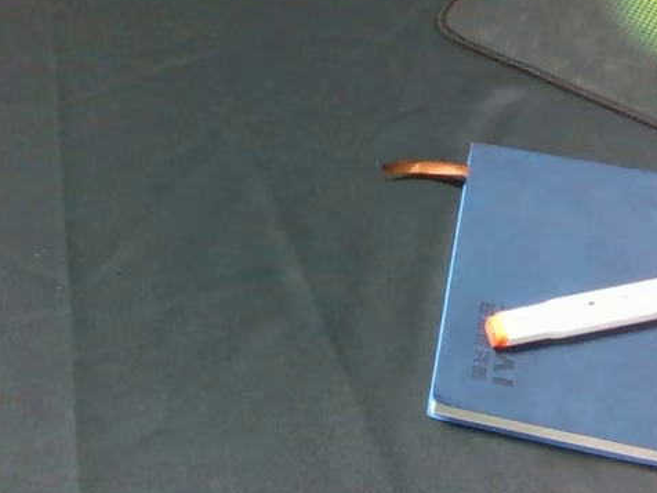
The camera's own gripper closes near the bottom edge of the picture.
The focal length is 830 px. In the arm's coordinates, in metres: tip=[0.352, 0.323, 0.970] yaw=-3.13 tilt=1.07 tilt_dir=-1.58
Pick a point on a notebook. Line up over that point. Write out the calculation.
Notebook: pixel (590, 223)
Where the gripper would land: below the image
Gap right in the image ≈ 0.148 m
Gap up in the image ≈ 0.220 m
Image right, in the arm's axes = (cos(yaw), sin(yaw)) = (cos(-3.13), sin(-3.13)) = (-1.000, -0.012)
Image up, in the arm's axes = (-sin(yaw), cos(yaw)) = (0.012, -1.000)
Move = gap right × image right + gap up × image up = 0.148 × (-1.000, -0.012) + 0.220 × (0.012, -1.000) = (-0.145, -0.222) m
New position = tip + move = (0.352, 0.323) + (-0.145, -0.222) = (0.207, 0.101) m
Length of the move = √((-0.145)² + (-0.222)²) = 0.265 m
Lined up already (within 0.02 m)? 0.265 ≥ 0.02, so no
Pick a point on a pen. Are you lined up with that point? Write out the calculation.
Pen: pixel (617, 307)
Where the gripper would land: below the image
Gap right in the image ≈ 0.146 m
Gap up in the image ≈ 0.166 m
Image right, in the arm's axes = (cos(yaw), sin(yaw)) = (cos(-3.13), sin(-3.13)) = (-1.000, -0.012)
Image up, in the arm's axes = (-sin(yaw), cos(yaw)) = (0.012, -1.000)
Move = gap right × image right + gap up × image up = 0.146 × (-1.000, -0.012) + 0.166 × (0.012, -1.000) = (-0.144, -0.168) m
New position = tip + move = (0.352, 0.323) + (-0.144, -0.168) = (0.208, 0.155) m
Length of the move = √((-0.144)² + (-0.168)²) = 0.221 m
Lined up (within 0.02 m)? 0.221 ≥ 0.02, so no
